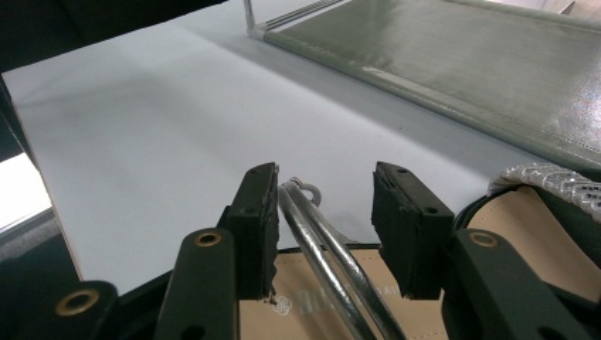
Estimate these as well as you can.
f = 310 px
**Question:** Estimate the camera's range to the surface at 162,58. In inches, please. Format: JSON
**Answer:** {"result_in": 15.3}

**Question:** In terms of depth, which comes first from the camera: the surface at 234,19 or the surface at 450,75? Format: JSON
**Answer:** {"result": "surface at 450,75"}

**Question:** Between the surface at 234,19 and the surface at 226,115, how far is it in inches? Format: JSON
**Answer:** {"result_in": 9.7}

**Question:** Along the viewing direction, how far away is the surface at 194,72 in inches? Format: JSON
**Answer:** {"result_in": 14.0}

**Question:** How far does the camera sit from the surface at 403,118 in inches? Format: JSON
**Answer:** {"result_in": 10.5}

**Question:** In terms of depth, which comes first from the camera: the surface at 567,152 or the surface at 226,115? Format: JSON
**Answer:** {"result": "surface at 567,152"}

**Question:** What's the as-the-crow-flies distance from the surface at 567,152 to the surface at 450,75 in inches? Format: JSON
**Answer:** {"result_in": 5.0}

